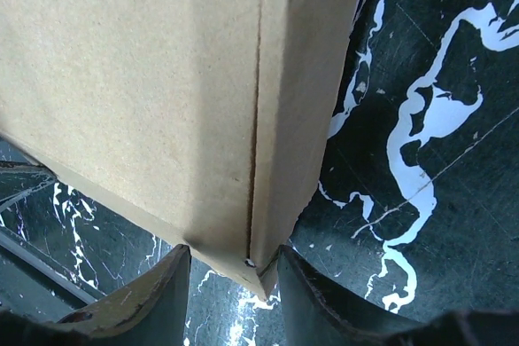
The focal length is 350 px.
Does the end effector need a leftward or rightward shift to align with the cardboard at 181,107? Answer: left
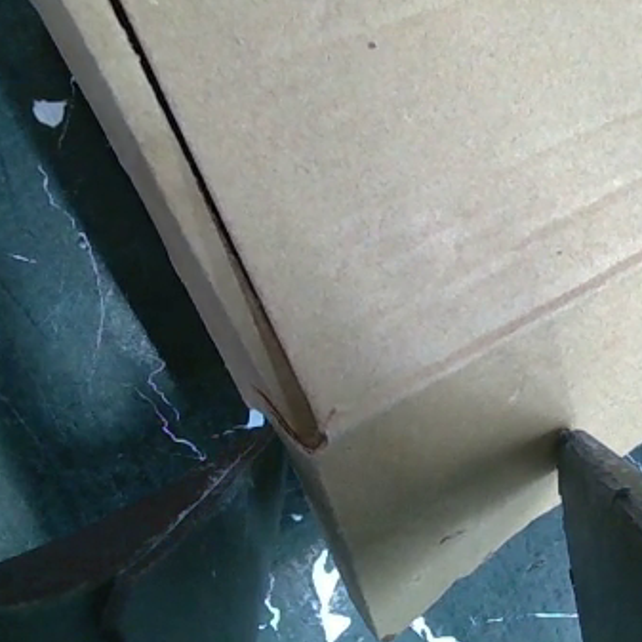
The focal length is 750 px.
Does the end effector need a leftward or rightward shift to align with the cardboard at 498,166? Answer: right
